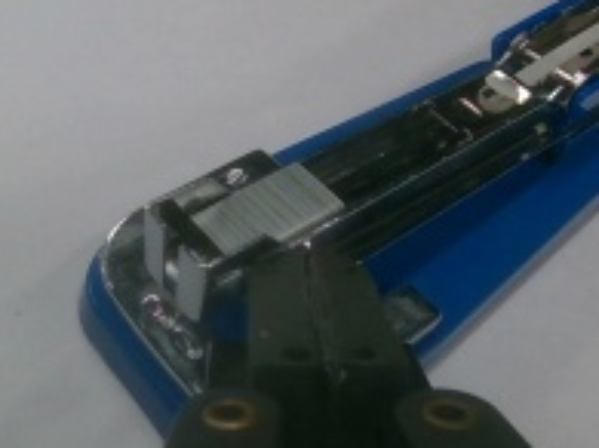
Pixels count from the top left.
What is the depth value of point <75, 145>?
161 millimeters
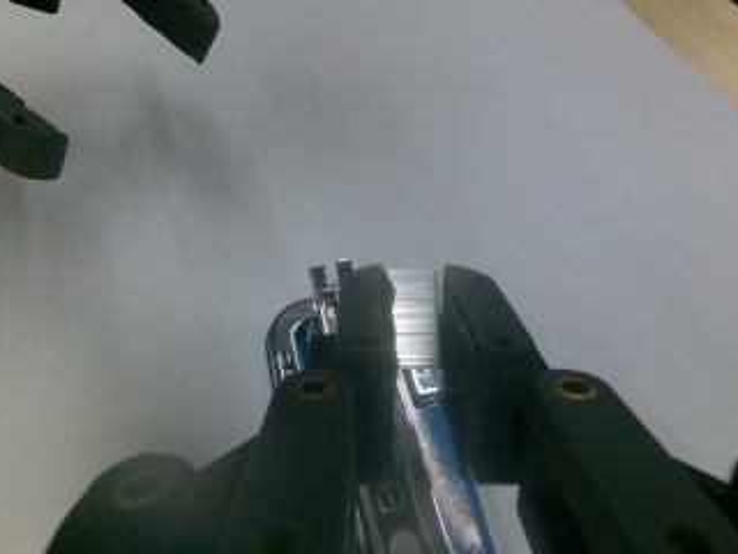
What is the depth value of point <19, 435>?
175 millimeters
